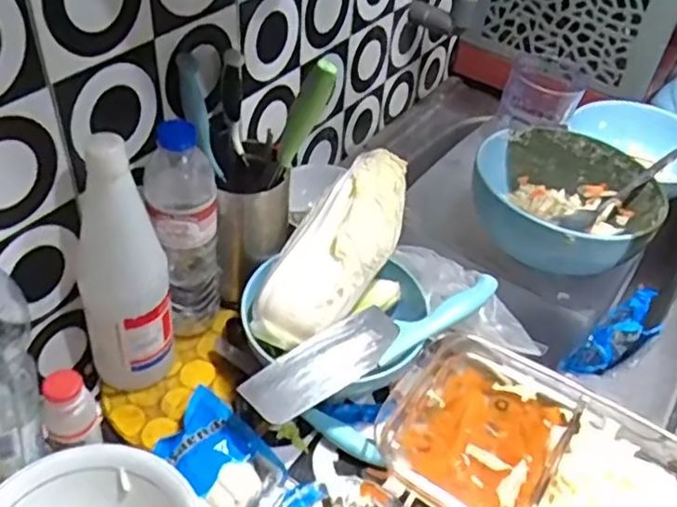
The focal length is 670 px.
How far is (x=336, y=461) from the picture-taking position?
594mm

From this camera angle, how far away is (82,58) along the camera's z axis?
47.3cm

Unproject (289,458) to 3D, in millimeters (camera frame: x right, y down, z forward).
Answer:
(-43, 183, 599)

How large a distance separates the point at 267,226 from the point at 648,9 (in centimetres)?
58.9

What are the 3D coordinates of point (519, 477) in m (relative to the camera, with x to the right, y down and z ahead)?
(0.151, 0.188, 0.562)

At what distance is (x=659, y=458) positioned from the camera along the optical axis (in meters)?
0.612

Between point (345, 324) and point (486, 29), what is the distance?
0.560 metres

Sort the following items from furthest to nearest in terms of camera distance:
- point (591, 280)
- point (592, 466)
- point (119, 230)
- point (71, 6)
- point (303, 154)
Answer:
point (303, 154), point (591, 280), point (592, 466), point (119, 230), point (71, 6)

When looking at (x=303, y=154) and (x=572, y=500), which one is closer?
(x=572, y=500)

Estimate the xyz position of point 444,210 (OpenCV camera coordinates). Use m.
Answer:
(0.123, -0.050, 0.783)

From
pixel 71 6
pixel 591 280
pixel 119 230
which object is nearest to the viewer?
pixel 71 6

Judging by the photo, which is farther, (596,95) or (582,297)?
(596,95)

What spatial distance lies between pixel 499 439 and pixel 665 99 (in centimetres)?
69.0

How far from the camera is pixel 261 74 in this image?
651 millimetres

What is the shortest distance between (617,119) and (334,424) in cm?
57.2

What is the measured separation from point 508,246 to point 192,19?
0.388 m

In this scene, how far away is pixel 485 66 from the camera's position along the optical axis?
100.4cm

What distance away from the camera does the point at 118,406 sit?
1.985 feet

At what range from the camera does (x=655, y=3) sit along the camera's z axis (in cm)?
86.2

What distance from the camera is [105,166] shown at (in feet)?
1.573

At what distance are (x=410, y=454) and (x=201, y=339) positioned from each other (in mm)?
234

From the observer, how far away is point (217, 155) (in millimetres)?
609

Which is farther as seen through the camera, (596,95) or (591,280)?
(596,95)
